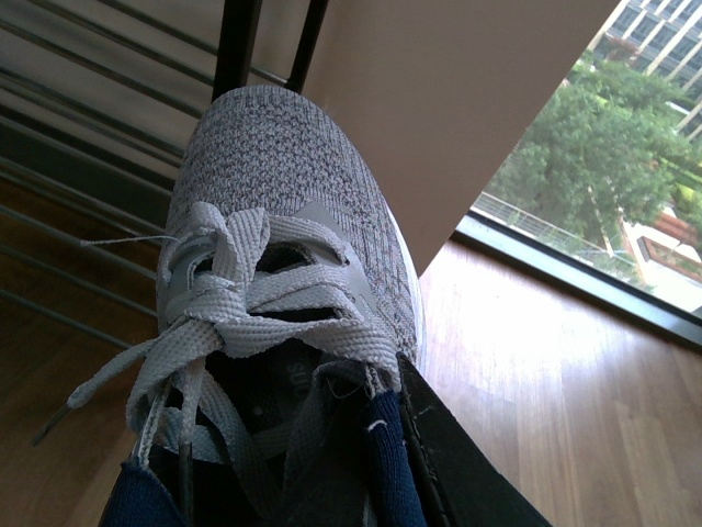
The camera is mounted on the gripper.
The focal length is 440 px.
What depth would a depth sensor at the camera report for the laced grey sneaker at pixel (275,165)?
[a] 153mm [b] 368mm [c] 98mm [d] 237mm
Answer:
a
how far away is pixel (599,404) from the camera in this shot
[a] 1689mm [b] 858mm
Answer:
b
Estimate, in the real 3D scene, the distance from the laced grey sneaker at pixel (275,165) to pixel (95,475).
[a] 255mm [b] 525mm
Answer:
b
